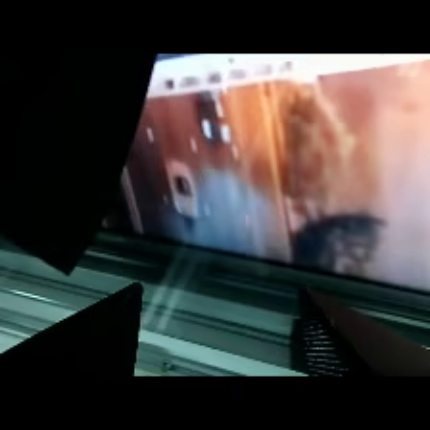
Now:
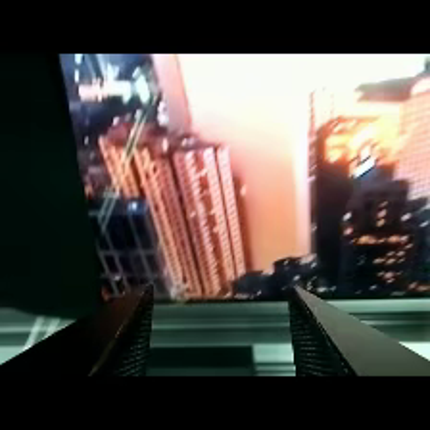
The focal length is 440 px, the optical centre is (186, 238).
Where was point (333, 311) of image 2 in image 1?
on the gripper
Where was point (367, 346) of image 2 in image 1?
on the gripper
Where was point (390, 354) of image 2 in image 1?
on the gripper
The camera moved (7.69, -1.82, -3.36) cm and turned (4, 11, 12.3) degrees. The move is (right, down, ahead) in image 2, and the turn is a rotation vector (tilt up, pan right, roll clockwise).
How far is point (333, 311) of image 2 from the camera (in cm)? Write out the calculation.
Same point in image 1: it moves with the camera, so can't triangulate
Estimated depth: about 14.5 cm
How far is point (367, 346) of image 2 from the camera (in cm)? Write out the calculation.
Same point in image 1: it moves with the camera, so can't triangulate
Estimated depth: about 11.9 cm
